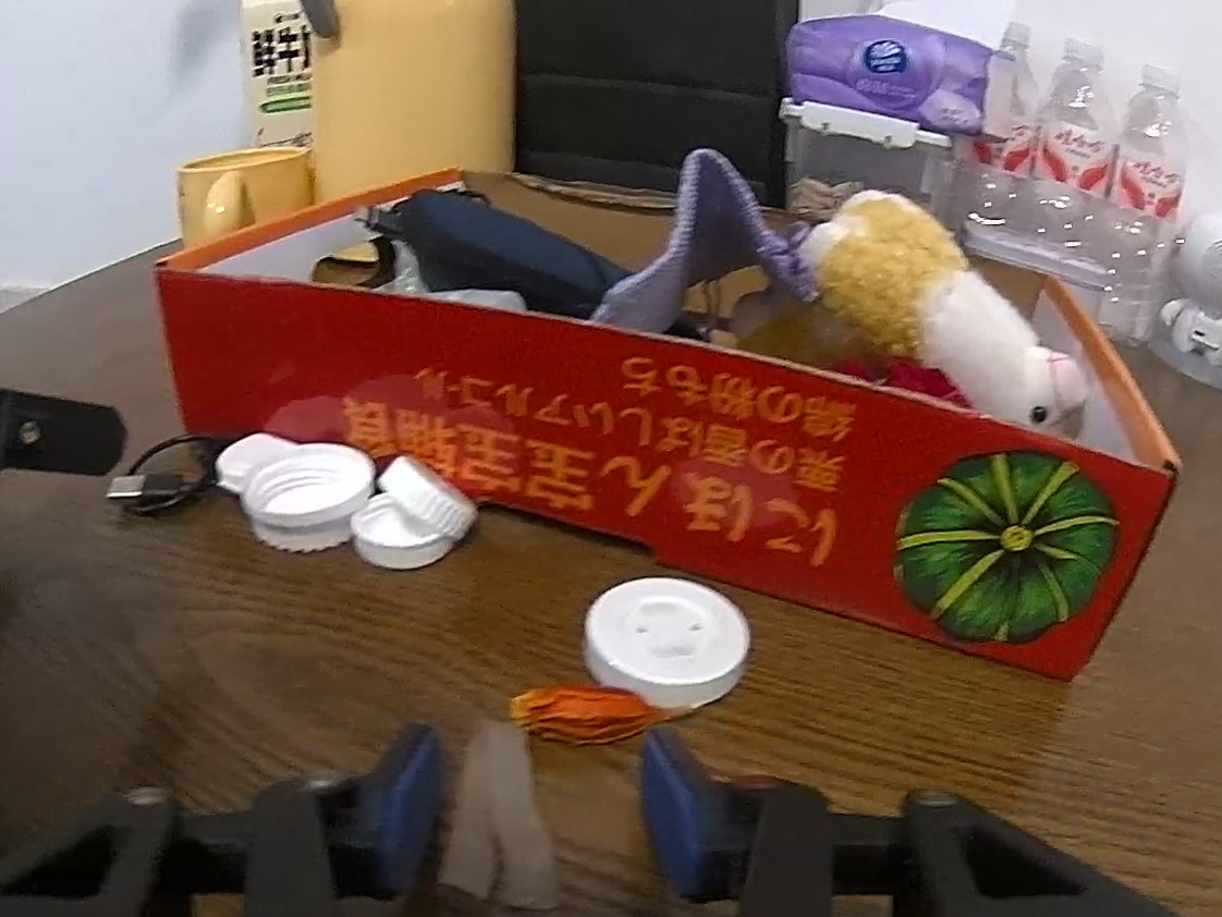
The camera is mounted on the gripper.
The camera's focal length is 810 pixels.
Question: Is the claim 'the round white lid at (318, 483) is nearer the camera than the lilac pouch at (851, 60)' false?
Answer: no

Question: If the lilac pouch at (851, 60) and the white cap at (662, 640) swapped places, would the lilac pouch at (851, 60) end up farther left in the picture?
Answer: yes

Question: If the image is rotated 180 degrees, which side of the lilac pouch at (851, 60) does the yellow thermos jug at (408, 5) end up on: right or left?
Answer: right

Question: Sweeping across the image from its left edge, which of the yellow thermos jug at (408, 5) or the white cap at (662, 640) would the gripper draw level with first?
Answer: the yellow thermos jug

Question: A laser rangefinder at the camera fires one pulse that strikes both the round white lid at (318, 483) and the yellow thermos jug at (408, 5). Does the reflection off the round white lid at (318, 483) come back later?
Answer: no

